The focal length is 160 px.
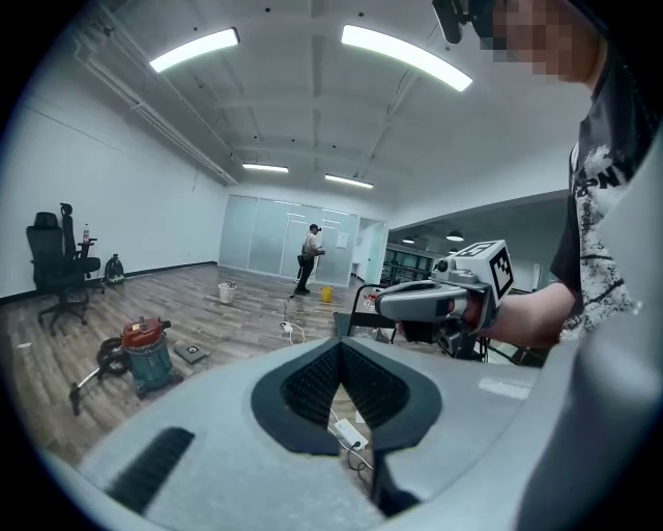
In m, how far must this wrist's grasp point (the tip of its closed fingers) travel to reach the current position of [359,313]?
1.398

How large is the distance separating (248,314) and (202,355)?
100.9cm

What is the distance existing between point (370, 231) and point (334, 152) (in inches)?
122.97

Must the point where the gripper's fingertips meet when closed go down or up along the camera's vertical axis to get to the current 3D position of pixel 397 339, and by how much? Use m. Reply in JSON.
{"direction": "down", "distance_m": 1.010}

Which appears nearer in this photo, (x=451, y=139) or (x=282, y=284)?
(x=451, y=139)

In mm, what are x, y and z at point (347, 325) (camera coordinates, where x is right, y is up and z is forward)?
(155, -810, 1932)

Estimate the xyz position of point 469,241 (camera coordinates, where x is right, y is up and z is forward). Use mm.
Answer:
(4824, 759, 4607)

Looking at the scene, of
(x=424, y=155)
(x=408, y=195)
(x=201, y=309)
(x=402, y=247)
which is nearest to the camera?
(x=201, y=309)

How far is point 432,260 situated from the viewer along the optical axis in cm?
548.1

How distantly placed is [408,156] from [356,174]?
146.6 centimetres

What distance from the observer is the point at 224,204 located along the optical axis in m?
4.404

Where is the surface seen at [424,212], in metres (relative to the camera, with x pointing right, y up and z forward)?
(2.091, 1.184, 3.326)

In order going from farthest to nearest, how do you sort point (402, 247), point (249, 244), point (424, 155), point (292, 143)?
point (402, 247)
point (249, 244)
point (292, 143)
point (424, 155)

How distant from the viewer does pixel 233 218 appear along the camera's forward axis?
4.492 metres

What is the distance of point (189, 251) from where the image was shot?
132.55 inches

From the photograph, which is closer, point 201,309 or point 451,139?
point 201,309

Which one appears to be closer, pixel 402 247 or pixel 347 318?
pixel 347 318

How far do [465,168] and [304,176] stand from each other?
14.274 ft

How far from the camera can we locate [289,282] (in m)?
4.363

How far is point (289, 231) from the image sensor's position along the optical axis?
15.625 feet

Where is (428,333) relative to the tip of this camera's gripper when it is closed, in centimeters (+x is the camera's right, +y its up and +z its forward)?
(11.9, -4.4, 7.5)

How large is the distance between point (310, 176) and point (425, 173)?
3.388 m

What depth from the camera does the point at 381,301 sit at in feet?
0.541

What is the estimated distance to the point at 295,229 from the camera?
4779mm

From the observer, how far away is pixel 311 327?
2085mm

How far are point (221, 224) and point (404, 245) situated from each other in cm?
638.1

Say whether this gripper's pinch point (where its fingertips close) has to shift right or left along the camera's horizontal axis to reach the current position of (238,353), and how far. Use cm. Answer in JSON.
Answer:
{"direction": "left", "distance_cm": 91.9}
